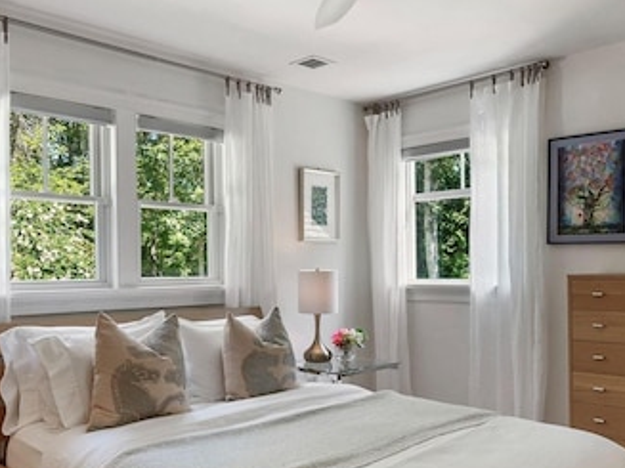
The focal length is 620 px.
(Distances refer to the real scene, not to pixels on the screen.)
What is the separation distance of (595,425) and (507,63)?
2312 millimetres

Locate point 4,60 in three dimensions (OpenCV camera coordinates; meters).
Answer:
(-1.52, -0.85, 3.05)

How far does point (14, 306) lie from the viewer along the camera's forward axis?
10.2 feet

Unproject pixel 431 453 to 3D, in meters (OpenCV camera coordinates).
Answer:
(0.40, 0.75, 2.07)

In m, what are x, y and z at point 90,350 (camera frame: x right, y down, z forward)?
(-0.98, 0.52, 2.68)

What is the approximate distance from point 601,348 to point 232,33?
8.81 ft

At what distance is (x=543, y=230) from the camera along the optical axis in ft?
13.2

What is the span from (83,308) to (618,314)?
2.90 meters

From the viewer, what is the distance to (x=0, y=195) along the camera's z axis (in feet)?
9.85

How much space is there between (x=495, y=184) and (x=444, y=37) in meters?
1.10

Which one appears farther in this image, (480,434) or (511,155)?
(511,155)

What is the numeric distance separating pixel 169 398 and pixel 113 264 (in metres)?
1.21

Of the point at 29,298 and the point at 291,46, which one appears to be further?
the point at 291,46

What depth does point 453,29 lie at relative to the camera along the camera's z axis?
3.53 meters

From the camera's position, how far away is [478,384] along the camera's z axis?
13.9 feet

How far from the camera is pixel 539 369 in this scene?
12.8 feet

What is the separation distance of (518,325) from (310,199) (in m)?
1.72

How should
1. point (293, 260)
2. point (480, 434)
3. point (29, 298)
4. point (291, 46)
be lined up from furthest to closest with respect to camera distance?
point (293, 260) → point (291, 46) → point (29, 298) → point (480, 434)

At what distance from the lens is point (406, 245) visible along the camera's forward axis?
485 centimetres

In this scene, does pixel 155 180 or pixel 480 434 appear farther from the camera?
pixel 155 180

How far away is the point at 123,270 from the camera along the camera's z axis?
3565 mm

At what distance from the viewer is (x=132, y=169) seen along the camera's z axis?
365cm

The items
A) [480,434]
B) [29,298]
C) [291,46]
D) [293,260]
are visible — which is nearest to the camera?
[480,434]
